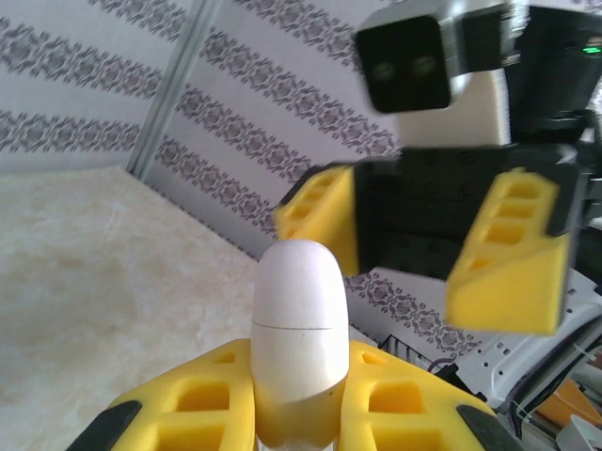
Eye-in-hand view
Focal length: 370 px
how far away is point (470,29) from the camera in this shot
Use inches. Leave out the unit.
5.6
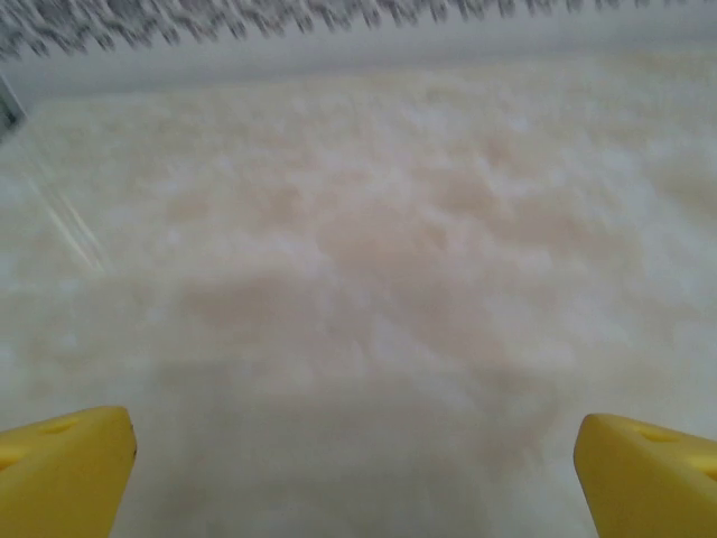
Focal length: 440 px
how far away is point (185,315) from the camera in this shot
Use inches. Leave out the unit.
8.6
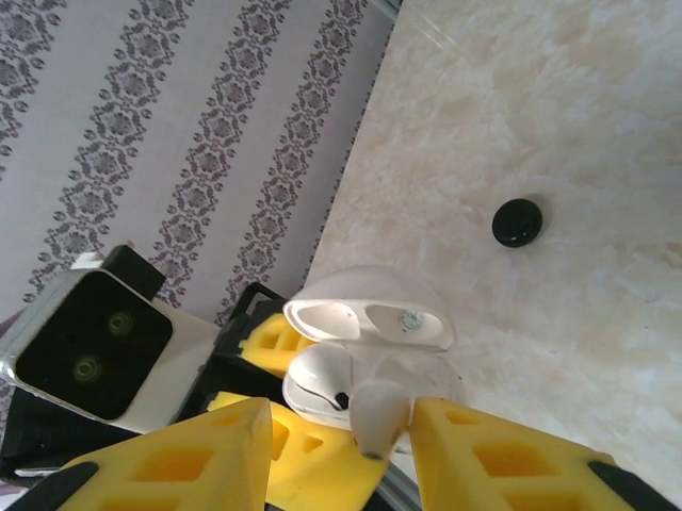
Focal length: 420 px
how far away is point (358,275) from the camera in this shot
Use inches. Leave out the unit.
4.3
